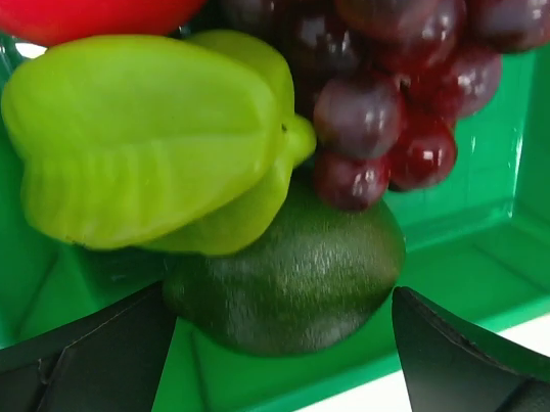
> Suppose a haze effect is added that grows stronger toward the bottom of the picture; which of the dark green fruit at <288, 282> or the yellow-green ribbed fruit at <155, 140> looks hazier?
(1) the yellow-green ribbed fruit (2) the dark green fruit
(2) the dark green fruit
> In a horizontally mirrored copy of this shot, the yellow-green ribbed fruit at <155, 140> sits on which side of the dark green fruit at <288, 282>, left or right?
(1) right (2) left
(1) right
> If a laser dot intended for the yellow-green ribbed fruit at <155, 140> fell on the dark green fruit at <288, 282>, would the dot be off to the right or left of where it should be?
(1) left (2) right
(2) right
